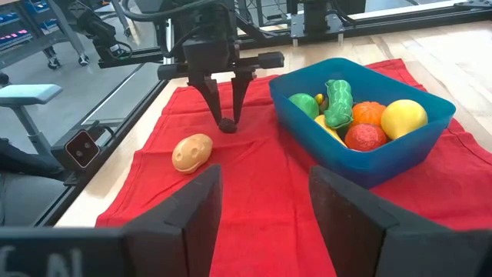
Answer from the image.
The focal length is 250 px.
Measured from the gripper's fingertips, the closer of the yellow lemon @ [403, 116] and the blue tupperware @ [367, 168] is the blue tupperware.
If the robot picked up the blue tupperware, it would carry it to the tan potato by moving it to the left in the frame.
